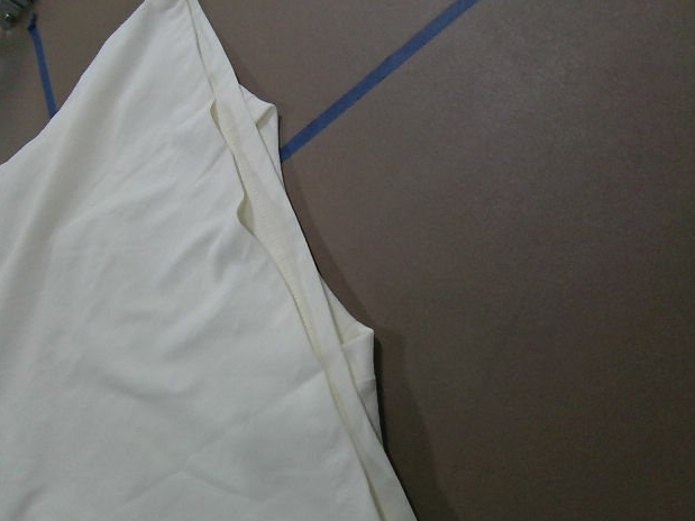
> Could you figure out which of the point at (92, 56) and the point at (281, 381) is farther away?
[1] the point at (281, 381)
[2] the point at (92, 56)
2
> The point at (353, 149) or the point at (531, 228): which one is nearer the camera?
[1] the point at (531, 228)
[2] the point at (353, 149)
1
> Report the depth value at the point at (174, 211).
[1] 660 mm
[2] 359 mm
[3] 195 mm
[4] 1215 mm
2
